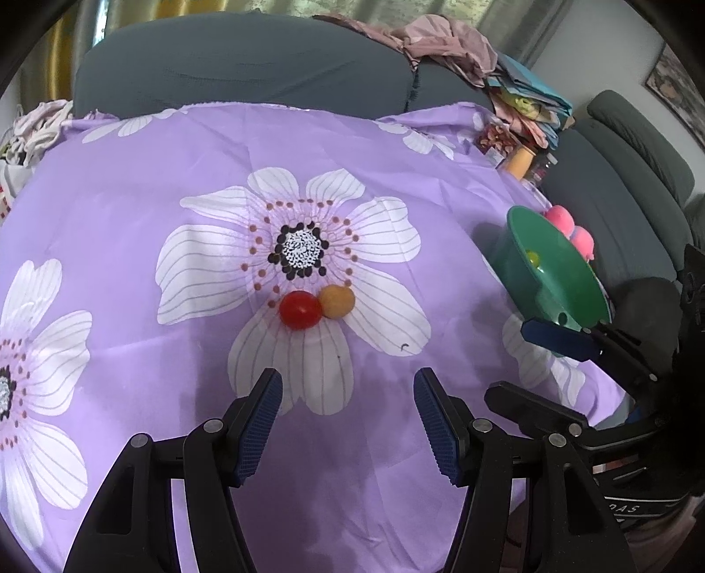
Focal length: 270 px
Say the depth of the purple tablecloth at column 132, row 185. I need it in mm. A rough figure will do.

Approximately 196 millimetres.

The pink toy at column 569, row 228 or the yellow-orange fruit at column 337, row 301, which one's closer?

The yellow-orange fruit.

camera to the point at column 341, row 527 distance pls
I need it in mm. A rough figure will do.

Approximately 112 millimetres.

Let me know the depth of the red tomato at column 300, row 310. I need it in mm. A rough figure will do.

Approximately 179 millimetres.

